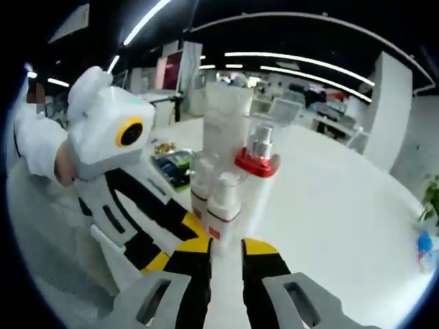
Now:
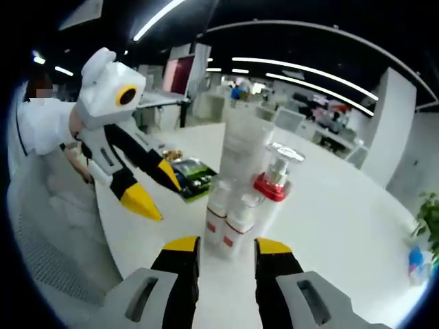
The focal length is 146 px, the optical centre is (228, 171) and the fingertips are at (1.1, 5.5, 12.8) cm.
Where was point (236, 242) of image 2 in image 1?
[223, 232]
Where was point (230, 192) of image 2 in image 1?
[213, 170]
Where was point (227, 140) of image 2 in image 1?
[206, 115]
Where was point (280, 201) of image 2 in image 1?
[268, 177]
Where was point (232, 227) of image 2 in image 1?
[215, 215]
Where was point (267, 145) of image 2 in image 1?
[245, 114]
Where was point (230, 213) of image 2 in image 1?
[210, 198]
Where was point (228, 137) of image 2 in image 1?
[207, 112]
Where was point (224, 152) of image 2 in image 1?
[205, 128]
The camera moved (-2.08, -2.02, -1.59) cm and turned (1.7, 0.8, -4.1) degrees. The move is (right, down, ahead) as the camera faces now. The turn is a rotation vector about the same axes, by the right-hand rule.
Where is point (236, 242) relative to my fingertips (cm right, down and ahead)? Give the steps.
Match in image 1: (223, 232)
Lens distortion: too large to triangulate
Depth ≈ 15.7 cm
Right of the camera ≈ 1.0 cm
Down from the camera ≈ 8.5 cm
From the fingertips = (right, down, depth) − fingertips = (1.0, 8.5, 15.7) − (1.1, 5.5, 12.8) = (-0.1, 3.0, 2.9) cm
If I closed now, would that point be between the fingertips? no
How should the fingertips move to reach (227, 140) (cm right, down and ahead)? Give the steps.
Match in image 1: (206, 115)
Lens distortion: too large to triangulate
Depth ≈ 16.6 cm
Right of the camera = (x − centre x) × depth ÷ focal length = (227 − 228) × 16.6 ÷ 146 = -0.1 cm
Down from the camera = (y − centre y) × depth ÷ focal length = (140 − 171) × 16.6 ÷ 146 = -3.5 cm
From the fingertips = (right, down, depth) − fingertips = (-0.1, -3.5, 16.6) − (1.1, 5.5, 12.8) = (-1.2, -9.0, 3.8) cm
If I closed now, would that point be between the fingertips? no
